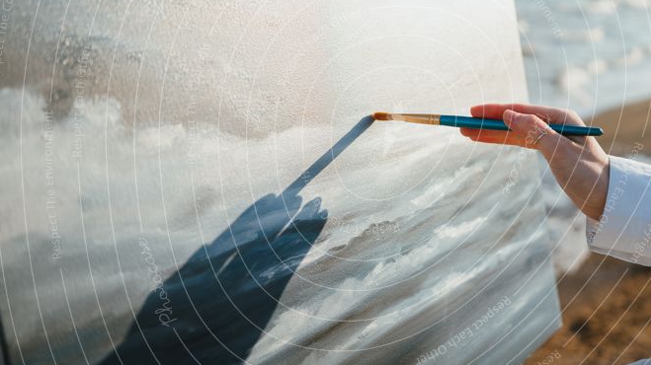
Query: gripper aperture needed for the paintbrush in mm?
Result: I'd estimate 9 millimetres.
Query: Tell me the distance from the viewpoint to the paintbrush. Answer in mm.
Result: Its depth is about 1037 millimetres.
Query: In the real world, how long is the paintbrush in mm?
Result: I'd put the paintbrush at 211 millimetres.
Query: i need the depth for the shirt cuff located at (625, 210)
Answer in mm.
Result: Estimated at 1000 millimetres.
